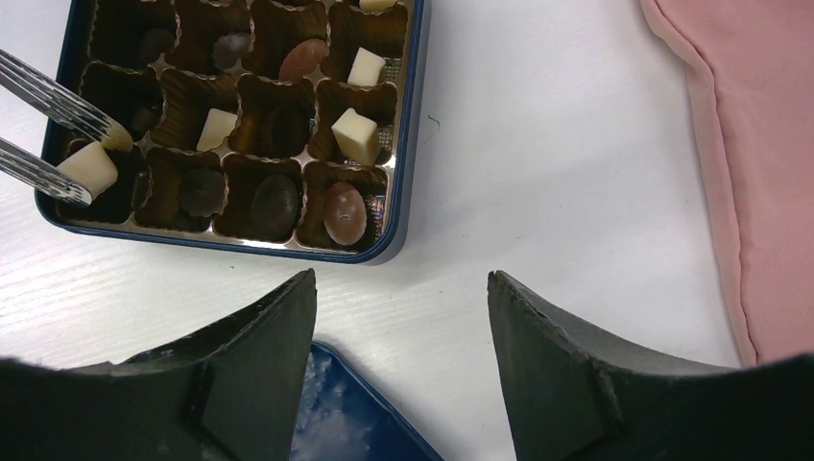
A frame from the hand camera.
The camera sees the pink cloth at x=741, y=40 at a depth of 22.9 cm.
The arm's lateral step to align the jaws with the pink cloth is 18.9 cm to the right.
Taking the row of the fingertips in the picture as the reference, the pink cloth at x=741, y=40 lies above it.
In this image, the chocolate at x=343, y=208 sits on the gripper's left.
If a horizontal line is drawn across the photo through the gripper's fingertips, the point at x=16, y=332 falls below it.
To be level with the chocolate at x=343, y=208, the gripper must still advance 7.2 cm.
